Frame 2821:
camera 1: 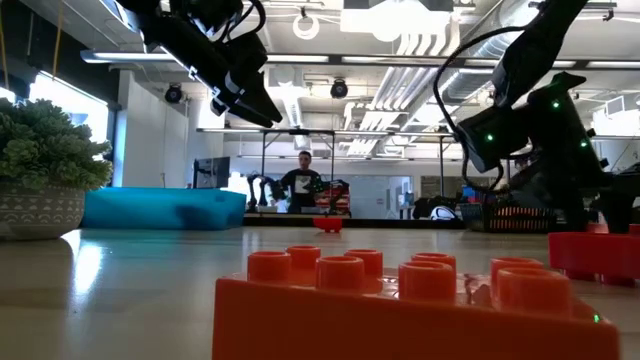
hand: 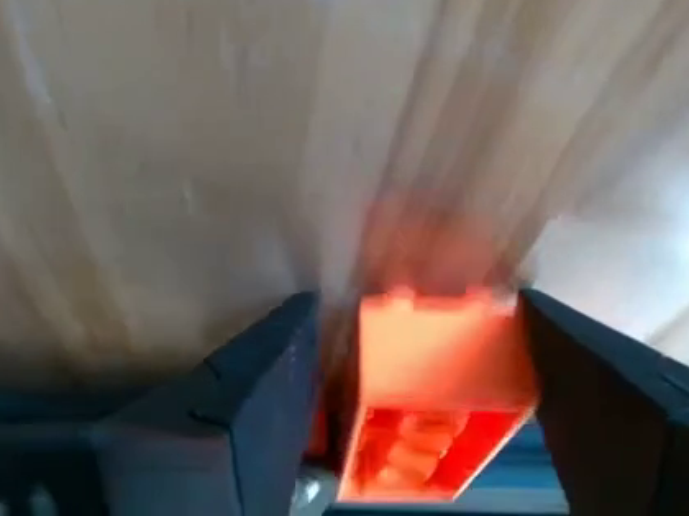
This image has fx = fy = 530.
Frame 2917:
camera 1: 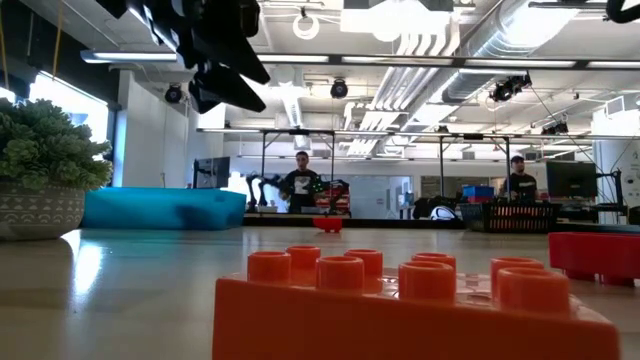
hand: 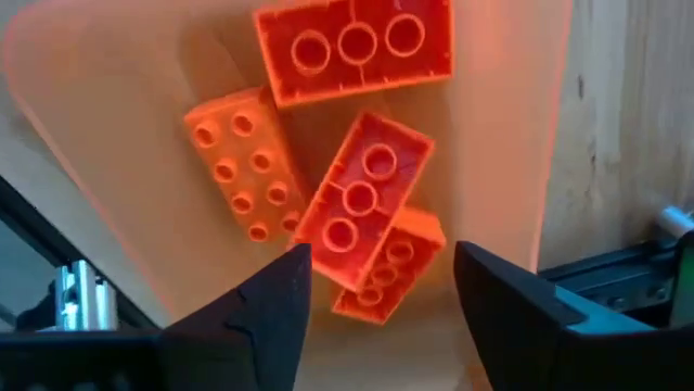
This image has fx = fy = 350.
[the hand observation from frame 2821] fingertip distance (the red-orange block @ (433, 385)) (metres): 0.020
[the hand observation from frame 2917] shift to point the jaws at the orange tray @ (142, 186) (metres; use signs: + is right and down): (-0.114, -0.001)
